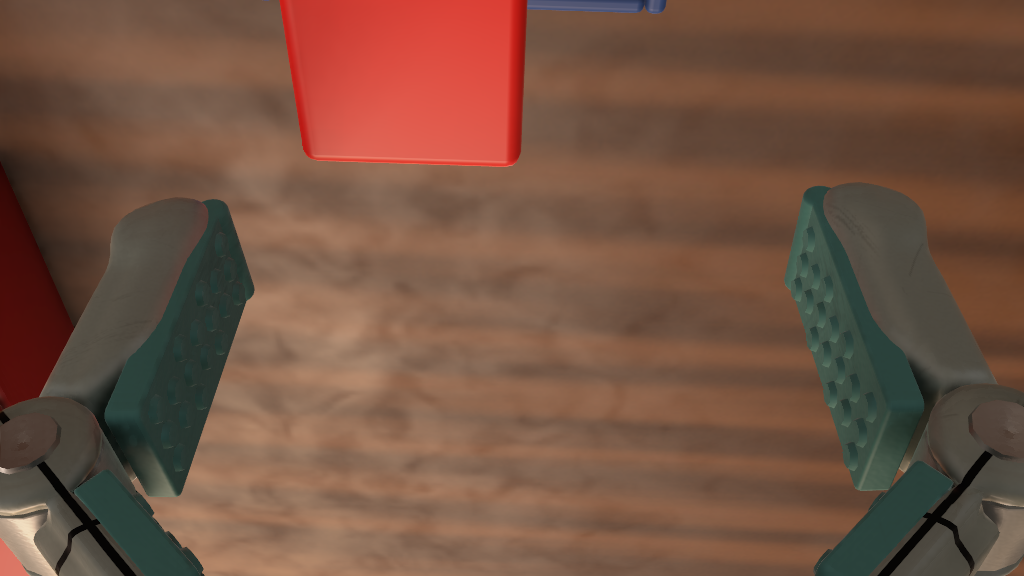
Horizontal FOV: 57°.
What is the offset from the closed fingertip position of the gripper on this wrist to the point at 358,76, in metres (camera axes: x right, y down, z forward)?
(-0.018, -0.018, -0.010)

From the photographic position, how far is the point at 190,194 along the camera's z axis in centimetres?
33.9

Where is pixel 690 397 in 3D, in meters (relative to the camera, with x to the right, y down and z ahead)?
(0.079, 0.049, 0.416)

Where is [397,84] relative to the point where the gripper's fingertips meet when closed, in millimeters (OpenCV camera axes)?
(-14, -17, -9)

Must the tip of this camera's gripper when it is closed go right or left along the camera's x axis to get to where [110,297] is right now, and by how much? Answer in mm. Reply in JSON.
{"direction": "left", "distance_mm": 45}

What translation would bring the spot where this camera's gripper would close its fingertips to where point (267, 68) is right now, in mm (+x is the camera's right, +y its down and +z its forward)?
(-79, -64, 182)

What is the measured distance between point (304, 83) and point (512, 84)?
0.081ft

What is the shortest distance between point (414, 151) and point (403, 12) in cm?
1.9

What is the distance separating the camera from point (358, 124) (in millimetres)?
115

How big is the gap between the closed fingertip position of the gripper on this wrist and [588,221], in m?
0.23

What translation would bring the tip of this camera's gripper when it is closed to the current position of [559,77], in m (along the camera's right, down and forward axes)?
(0.015, -0.061, 0.182)

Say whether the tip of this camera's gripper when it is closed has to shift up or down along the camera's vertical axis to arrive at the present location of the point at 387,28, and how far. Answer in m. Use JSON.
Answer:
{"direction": "up", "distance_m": 0.022}

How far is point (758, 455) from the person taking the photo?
1.463 feet

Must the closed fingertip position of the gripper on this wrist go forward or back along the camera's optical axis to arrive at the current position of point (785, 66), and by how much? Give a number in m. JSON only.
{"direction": "forward", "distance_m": 0.178}

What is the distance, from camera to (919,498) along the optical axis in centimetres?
8.2

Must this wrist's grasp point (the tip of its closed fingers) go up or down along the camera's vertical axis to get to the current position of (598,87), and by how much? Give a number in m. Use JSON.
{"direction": "up", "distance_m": 0.058}

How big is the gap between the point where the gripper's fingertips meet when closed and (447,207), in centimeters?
22.4

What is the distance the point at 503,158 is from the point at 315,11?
2.9cm

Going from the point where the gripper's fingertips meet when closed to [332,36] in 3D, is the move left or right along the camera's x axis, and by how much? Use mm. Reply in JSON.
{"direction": "left", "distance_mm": 21}

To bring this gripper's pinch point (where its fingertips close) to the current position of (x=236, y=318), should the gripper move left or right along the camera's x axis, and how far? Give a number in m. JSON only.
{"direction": "left", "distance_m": 0.036}
